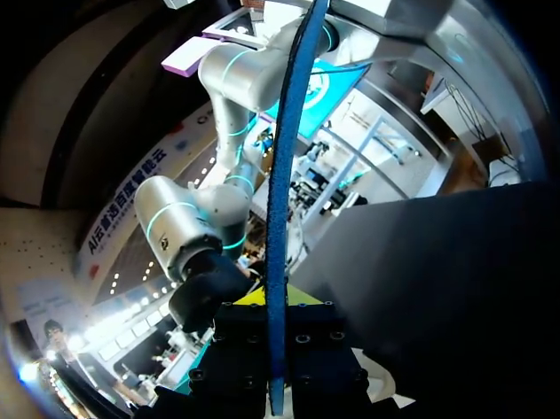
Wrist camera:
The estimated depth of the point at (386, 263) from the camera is 32 centimetres.
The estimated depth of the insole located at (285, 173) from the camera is 6 centimetres.
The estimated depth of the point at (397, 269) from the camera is 27 centimetres.
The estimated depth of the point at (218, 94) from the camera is 33 centimetres.
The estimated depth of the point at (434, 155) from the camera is 139 centimetres.
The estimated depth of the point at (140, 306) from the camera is 416 centimetres.
